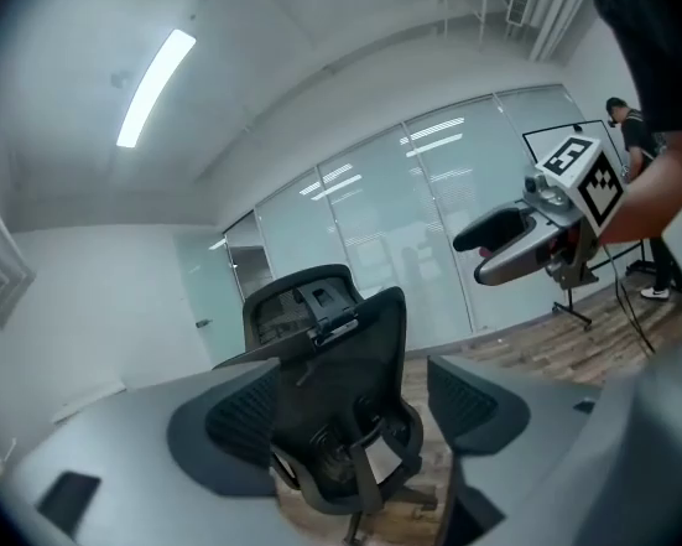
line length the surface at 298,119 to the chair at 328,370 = 2.7 meters
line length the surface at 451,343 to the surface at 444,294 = 0.5 meters
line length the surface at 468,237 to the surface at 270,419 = 0.3 meters
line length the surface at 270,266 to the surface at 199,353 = 1.4 meters
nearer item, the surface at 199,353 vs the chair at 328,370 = The chair at 328,370
